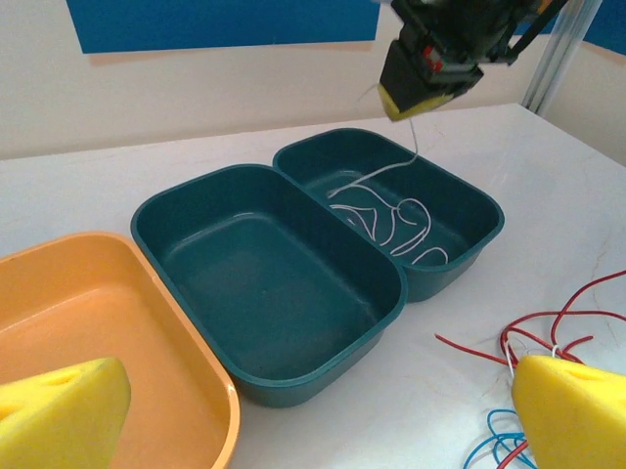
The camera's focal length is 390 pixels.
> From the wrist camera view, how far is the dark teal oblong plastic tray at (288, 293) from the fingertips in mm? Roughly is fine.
283 millimeters
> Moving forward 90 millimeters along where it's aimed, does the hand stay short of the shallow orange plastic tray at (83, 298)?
yes
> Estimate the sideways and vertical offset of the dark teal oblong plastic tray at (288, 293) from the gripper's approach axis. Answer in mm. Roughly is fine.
left 28 millimeters / down 142 millimeters
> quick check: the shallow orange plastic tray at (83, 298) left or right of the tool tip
left
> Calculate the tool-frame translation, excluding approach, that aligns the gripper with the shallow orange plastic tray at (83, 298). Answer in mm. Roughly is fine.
left 214 millimeters / down 132 millimeters
